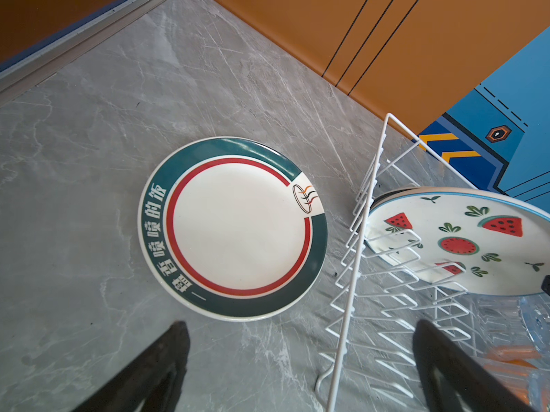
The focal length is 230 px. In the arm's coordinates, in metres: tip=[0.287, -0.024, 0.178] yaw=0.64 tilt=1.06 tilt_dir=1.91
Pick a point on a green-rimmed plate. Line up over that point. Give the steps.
Green-rimmed plate: at (238, 228)
Going straight down, the gripper lands at: (221, 341)
Error right in the image ≈ 0.000 m
Error up in the image ≈ 0.106 m
Image right, in the arm's axes = (cos(yaw), sin(yaw)) = (cos(0.64), sin(0.64)) = (0.802, 0.597)
Image up, in the arm's axes = (-sin(yaw), cos(yaw)) = (-0.597, 0.802)
Move = error right × image right + error up × image up = 0.000 × (0.802, 0.597) + 0.106 × (-0.597, 0.802) = (-0.063, 0.085) m
Goal = tip + move = (0.287, -0.024) + (-0.063, 0.085) = (0.224, 0.061) m
Distance to move = √((-0.063)² + 0.085²) = 0.106 m
Lined up already (within 0.02 m)? 0.106 ≥ 0.02, so no
